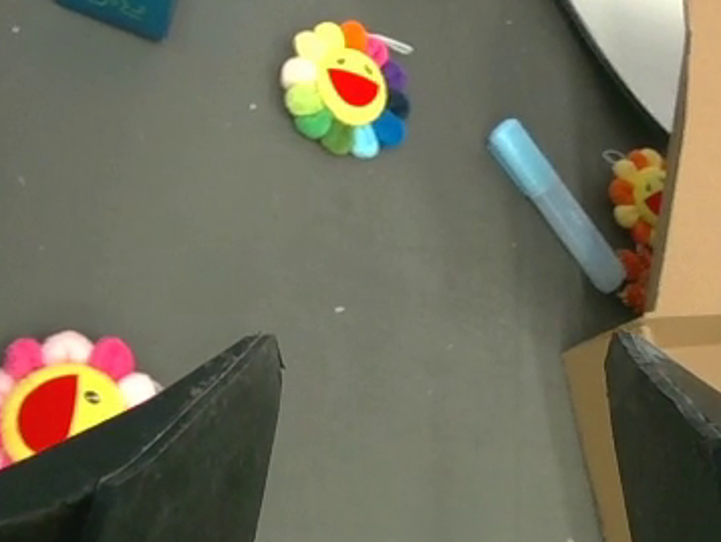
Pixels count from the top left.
[request] How far should the hand move laterally to line up with the pink flower plush at (59, 385)? Roughly is fine.
[reply] left: 13 centimeters
[request] How far is it, along the gripper's heading, from the fingertips to the pink flower plush at (59, 385)? Roughly is fine.
[reply] about 6 centimeters
